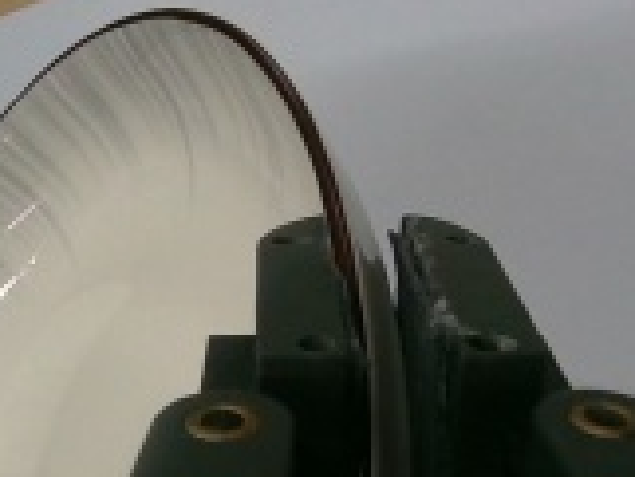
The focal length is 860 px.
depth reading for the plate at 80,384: 7 inches.
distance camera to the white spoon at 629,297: No white spoon in view.
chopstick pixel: No chopstick in this image.
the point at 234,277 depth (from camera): 6 inches.
